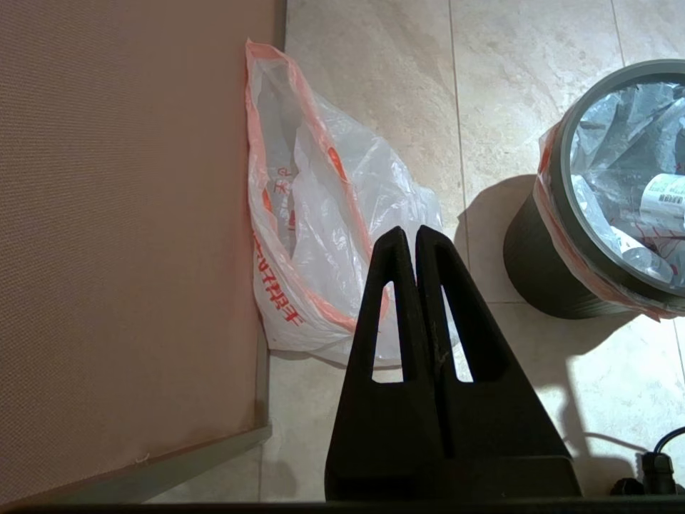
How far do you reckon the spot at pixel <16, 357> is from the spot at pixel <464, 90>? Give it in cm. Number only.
80.5

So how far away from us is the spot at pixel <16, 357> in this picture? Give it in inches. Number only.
7.9

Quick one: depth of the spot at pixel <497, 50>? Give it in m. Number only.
0.866

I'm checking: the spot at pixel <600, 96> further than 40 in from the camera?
no

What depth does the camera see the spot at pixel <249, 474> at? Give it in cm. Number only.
64.5

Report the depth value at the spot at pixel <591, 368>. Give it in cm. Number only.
66.4

